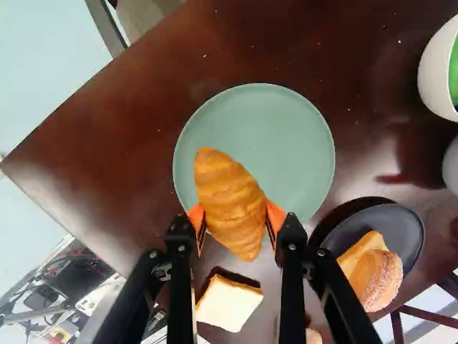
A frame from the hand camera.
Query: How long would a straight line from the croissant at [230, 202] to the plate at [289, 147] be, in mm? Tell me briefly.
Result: As the crow flies, the croissant at [230, 202] to the plate at [289, 147] is 169 mm.
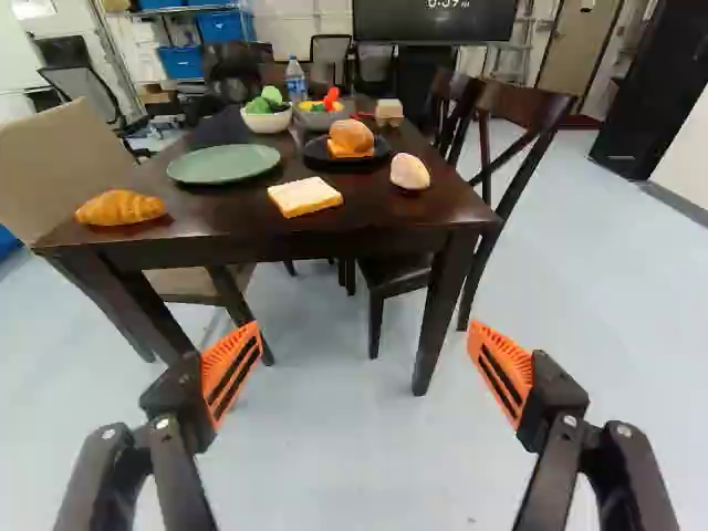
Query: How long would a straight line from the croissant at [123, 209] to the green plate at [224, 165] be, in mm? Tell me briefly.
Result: As the crow flies, the croissant at [123, 209] to the green plate at [224, 165] is 277 mm.
